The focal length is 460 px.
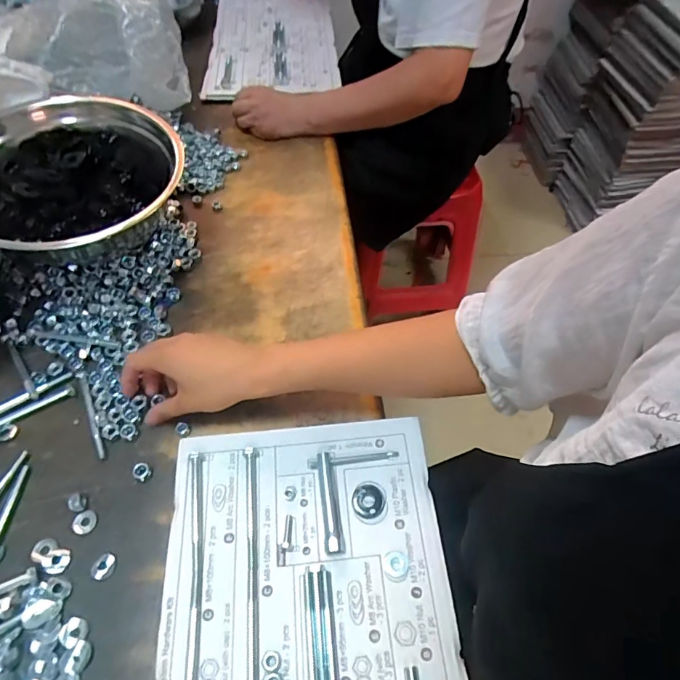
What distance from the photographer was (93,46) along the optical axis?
2.288ft

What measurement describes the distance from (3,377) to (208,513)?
28.4cm

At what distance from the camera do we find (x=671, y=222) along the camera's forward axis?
0.223 m

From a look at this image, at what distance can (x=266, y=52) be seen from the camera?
0.917m

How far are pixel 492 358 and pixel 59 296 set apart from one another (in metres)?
0.494

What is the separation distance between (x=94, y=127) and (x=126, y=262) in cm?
17.7

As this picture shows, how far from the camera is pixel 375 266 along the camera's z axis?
121.7 cm

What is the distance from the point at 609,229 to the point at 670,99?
1.452 metres

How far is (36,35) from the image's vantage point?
0.694 metres

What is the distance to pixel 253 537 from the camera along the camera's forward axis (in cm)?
41.1

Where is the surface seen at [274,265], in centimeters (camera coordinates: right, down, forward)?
(-8.4, -9.5, 60.2)

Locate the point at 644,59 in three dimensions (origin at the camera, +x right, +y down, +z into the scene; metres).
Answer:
(0.861, -0.792, 1.302)

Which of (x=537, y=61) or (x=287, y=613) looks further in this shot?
(x=537, y=61)

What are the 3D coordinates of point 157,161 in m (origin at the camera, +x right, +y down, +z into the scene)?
(-0.237, -0.231, 0.615)

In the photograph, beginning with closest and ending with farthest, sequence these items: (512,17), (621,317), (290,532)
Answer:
(621,317)
(290,532)
(512,17)

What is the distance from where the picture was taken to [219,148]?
736mm

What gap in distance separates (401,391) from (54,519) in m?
0.338

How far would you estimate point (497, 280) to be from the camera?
0.384m

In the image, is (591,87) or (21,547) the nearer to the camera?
(21,547)

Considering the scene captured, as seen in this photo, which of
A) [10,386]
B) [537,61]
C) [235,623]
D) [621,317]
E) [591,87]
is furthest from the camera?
[537,61]

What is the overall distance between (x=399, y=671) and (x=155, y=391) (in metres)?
0.342

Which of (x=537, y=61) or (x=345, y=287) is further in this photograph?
(x=537, y=61)

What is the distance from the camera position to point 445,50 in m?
0.663
